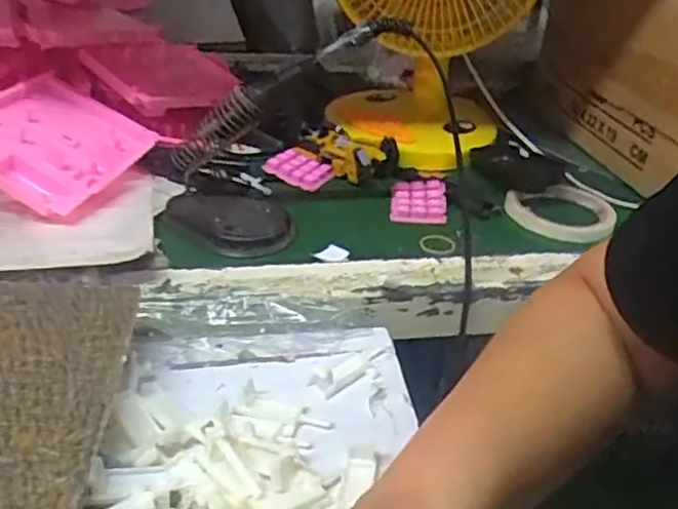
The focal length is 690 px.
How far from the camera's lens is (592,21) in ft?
2.33

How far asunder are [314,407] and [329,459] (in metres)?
0.04

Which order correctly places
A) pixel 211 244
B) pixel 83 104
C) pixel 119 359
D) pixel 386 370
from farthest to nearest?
pixel 83 104, pixel 211 244, pixel 386 370, pixel 119 359

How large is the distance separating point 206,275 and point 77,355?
0.455 ft

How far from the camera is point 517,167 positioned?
70.4 cm

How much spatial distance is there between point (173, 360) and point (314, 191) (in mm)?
268

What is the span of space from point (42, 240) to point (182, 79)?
370mm

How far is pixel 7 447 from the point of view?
0.33 meters

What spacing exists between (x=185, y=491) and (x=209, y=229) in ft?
0.88

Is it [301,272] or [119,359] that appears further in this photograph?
[301,272]

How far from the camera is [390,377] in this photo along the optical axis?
44.4cm

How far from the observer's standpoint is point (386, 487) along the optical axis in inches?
10.58

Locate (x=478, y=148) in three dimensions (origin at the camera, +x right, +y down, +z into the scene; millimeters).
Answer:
(150, -114, 737)

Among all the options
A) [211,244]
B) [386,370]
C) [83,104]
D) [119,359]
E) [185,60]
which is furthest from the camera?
[185,60]

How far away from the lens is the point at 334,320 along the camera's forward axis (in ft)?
1.59

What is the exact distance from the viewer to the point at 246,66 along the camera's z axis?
1.02 metres

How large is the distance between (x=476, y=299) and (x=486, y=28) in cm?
29.6

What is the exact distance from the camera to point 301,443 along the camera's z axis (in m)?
0.40

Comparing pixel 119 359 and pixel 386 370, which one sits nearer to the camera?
pixel 119 359

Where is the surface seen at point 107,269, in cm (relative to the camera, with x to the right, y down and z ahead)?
(-16.3, 1.0, 48.1)

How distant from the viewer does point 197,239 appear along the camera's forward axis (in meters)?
0.56

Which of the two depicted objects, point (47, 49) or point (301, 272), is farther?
point (47, 49)

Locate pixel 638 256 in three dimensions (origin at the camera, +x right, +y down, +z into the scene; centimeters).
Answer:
(15.8, 0.1, 36.2)
